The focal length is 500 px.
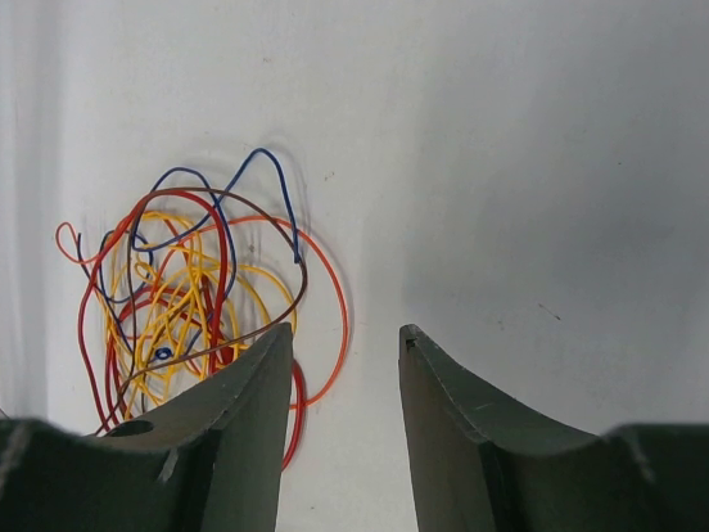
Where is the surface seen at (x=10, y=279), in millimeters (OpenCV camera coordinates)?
(-339, 13, 486)

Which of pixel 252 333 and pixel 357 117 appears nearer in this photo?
pixel 357 117

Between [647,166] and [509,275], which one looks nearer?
[647,166]

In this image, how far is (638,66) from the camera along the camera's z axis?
135 mm

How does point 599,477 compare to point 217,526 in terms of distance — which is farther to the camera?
point 217,526

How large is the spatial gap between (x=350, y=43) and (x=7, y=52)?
0.404m

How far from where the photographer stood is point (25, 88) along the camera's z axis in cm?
42.0

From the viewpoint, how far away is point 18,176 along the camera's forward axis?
0.448 m

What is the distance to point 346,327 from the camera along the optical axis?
209mm

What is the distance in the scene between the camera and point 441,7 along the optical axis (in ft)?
0.562

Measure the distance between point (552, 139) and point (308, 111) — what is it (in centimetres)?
10.4

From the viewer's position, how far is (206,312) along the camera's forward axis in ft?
0.851

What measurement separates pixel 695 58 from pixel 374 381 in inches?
5.76

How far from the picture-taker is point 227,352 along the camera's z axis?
0.838 ft

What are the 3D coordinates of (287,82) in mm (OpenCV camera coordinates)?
(-30, -80, 221)

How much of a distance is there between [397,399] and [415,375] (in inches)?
3.54

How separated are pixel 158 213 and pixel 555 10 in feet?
0.751

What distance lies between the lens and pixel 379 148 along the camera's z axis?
0.630 ft

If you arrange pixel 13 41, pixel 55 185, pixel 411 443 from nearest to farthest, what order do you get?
pixel 411 443, pixel 55 185, pixel 13 41

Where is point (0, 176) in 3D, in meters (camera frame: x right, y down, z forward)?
(-0.345, -0.087, 0.482)

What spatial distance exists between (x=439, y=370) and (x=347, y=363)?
11.2 centimetres

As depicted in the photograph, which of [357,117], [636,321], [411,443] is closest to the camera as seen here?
[411,443]

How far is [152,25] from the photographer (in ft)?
0.939
